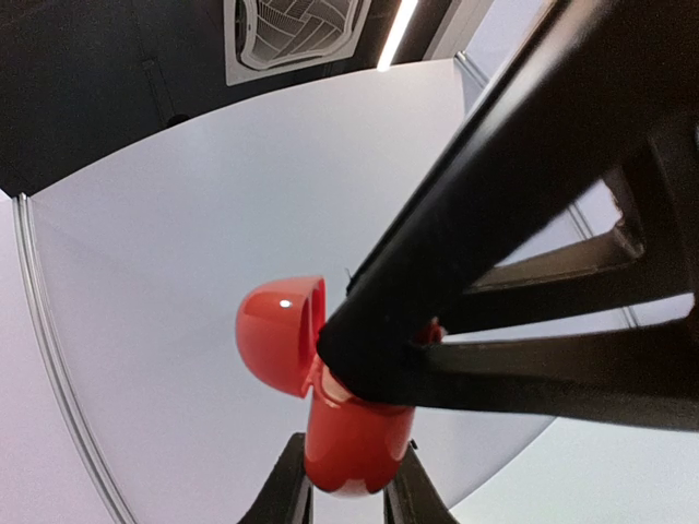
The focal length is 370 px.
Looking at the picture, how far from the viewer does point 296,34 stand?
6.660 feet

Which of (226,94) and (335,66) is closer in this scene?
(226,94)

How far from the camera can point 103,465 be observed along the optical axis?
479mm

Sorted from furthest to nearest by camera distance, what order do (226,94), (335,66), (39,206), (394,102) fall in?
(335,66) → (226,94) → (394,102) → (39,206)

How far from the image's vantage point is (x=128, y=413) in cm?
52.8

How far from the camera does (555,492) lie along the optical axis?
432 mm

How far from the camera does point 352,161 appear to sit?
762mm

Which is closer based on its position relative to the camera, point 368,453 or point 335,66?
point 368,453

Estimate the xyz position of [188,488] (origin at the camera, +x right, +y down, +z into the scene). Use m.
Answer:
(-0.269, 0.395, 0.508)

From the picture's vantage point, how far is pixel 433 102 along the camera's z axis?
0.873m

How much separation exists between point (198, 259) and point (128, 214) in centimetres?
17.8

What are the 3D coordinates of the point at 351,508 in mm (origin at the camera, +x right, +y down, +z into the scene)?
(8, 439, 545)

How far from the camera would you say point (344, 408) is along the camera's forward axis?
0.212 ft

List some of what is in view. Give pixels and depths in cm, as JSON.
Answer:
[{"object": "glossy red charging case", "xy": [355, 442], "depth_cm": 6.6}]

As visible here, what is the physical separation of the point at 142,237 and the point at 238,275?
0.672 feet

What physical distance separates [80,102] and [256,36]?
3.597 feet

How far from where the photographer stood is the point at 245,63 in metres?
2.066

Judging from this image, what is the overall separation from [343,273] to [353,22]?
2.178 metres
